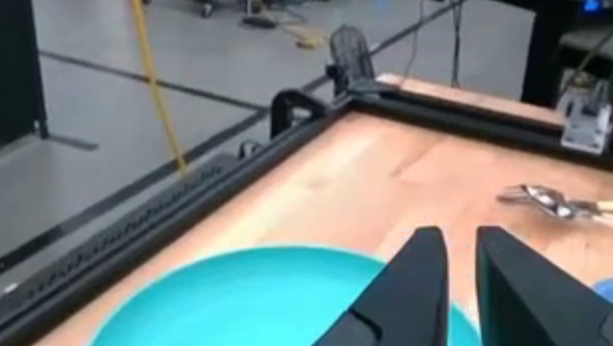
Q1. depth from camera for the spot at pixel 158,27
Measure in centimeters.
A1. 406.7 centimeters

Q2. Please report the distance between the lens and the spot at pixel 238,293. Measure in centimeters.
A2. 49.3 centimeters

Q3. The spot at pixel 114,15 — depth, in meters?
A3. 4.238 meters

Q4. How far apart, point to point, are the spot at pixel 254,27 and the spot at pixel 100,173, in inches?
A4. 78.5 inches

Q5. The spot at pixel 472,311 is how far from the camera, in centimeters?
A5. 49.8 centimeters

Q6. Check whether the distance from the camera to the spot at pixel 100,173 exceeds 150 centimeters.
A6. yes

